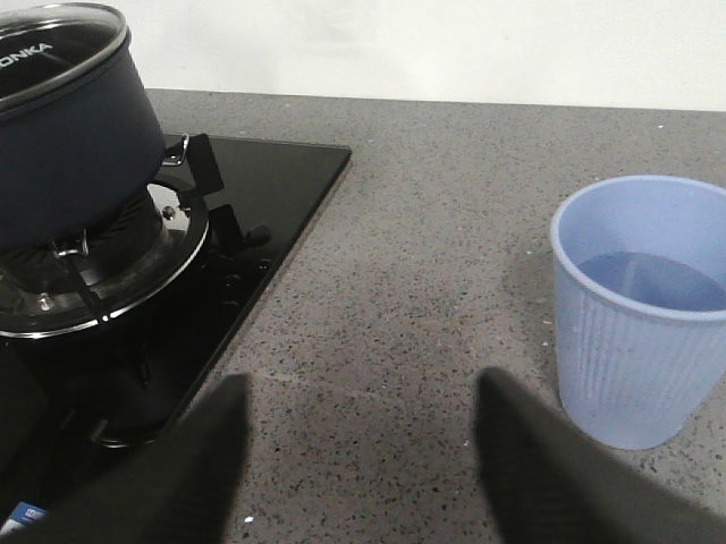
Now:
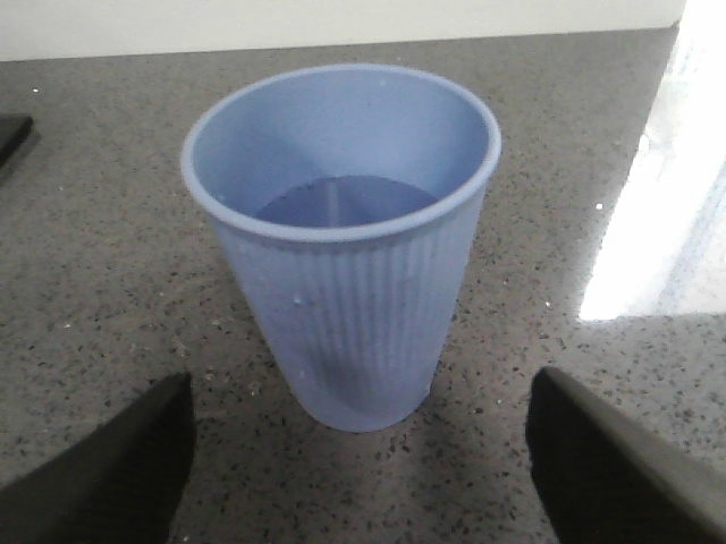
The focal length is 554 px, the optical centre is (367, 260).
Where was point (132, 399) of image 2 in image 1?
[441, 380]
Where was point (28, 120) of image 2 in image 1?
[349, 152]
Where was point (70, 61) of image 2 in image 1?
[373, 103]
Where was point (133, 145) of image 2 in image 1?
[425, 182]
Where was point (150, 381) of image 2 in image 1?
[453, 370]
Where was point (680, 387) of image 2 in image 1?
out of view
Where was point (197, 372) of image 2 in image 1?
[486, 372]
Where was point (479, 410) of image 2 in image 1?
[718, 457]
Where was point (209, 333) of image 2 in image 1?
[493, 345]
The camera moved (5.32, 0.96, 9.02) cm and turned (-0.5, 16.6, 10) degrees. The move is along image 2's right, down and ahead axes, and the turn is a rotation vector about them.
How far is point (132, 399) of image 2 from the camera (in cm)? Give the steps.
Match in image 1: (441, 380)
Lens distortion: small
Without the rotation = (441, 380) rotated by (0.5, -16.6, -10) degrees = (300, 374)
Parallax in x = 300 - 132 = 168 px
Pixels from centre = 300 - 367 = -67 px
Depth = (focal length * move right - pixels from centre * move ahead) / parallax = (554 * 5.32 - (-67) * 9.02) / 168 = (2947.28 - (-604.34)) / 168 = 3551.62 / 168 = 21.1 cm
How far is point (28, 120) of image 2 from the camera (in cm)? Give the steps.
Match in image 1: (349, 152)
Lens distortion: small
Without the rotation = (349, 152) rotated by (0.5, -16.6, -10) degrees = (162, 160)
Parallax in x = 162 - 28 = 134 px
Pixels from centre = 162 - 367 = -205 px
Depth = (focal length * move right - pixels from centre * move ahead) / parallax = (554 * 5.32 - (-205) * 9.02) / 134 = (2947.28 - (-1849.1)) / 134 = 4796.38 / 134 = 35.8 cm
